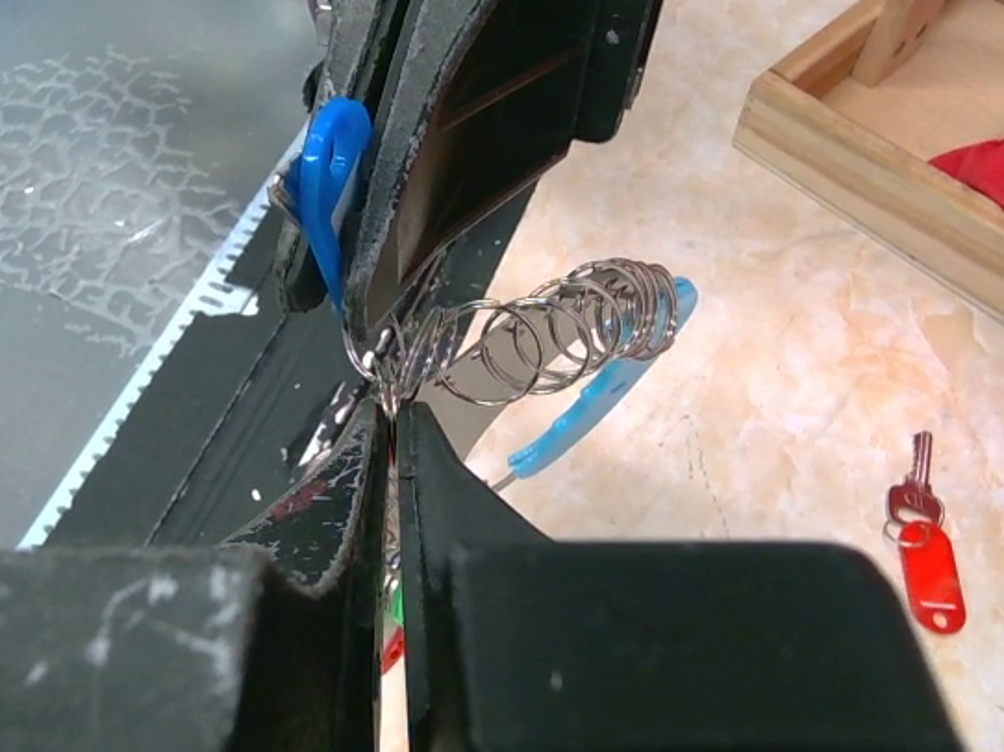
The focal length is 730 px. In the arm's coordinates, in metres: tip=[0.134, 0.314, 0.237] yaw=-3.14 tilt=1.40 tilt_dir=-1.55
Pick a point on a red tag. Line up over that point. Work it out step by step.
Red tag: at (927, 552)
Where the gripper would land: (400, 417)
Offset right in the picture ~ 0.221 m
Offset up in the picture ~ 0.015 m (measured in the arm's xy plane; from this camera angle, the point appears below the landing spot)
Picture right, in the arm's axes = (cos(yaw), sin(yaw)) = (cos(-3.14), sin(-3.14)) = (-1.000, -0.002)
Picture up, in the arm's axes = (-sin(yaw), cos(yaw)) = (0.002, -1.000)
Move = offset right * picture right + offset up * picture up = 0.221 * (-1.000, -0.002) + 0.015 * (0.002, -1.000) = (-0.221, -0.015) m
Target = tip + move = (0.134, 0.314) + (-0.221, -0.015) = (-0.087, 0.299) m
Distance to move = sqrt((-0.221)**2 + (-0.015)**2) = 0.222 m
Lined up to begin with (within 0.02 m)? 0.222 >= 0.02, so no
